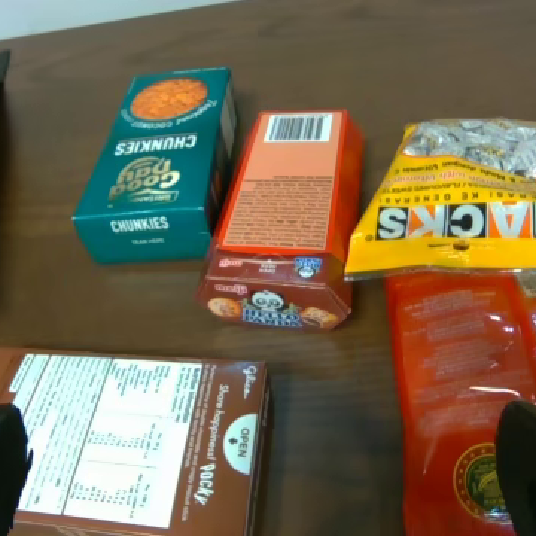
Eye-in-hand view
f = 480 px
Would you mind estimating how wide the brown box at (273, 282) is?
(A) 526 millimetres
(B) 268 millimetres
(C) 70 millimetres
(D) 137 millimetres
C
